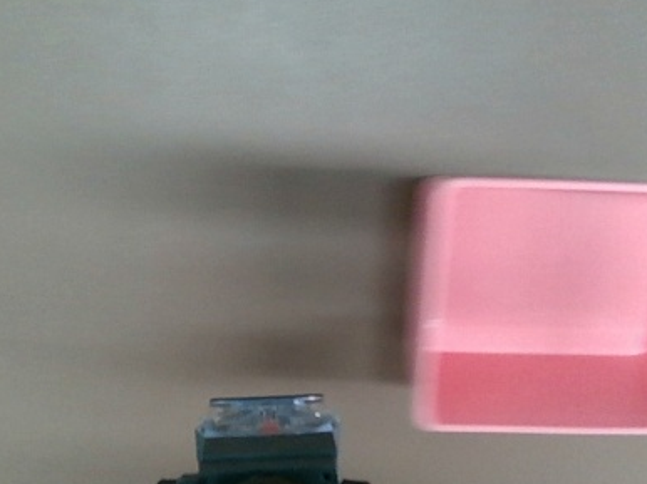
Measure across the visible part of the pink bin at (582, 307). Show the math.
Physical size ≈ 12.2 cm
Edge pixels: (602, 432), (610, 184)
Size in pixels = √((610 - 602)² + (432 - 184)²) = 248 px
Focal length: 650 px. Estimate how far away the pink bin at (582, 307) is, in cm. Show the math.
Distance = focal length × physical size / size in pixels = 650 × 12.2 / 248 = 32.0 cm
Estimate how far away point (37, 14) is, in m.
0.292
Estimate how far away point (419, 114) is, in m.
0.309
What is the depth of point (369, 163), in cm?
31.4
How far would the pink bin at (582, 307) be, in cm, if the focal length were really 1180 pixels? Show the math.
Distance = focal length × physical size / size in pixels = 1180 × 12.2 / 248 = 58.0 cm
